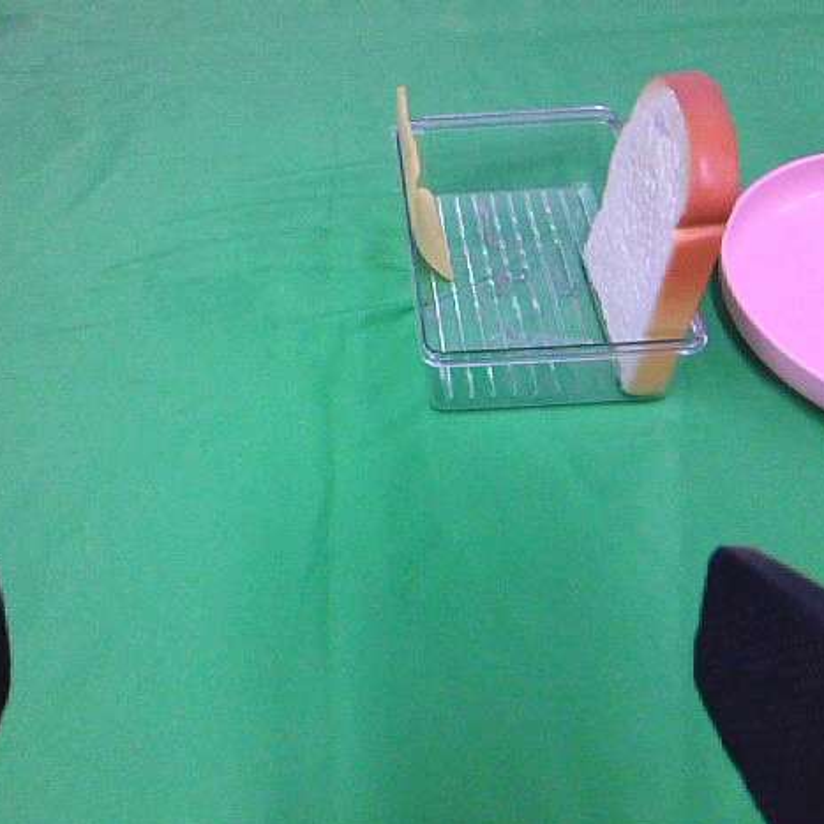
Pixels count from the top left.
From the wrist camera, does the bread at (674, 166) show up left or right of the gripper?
right

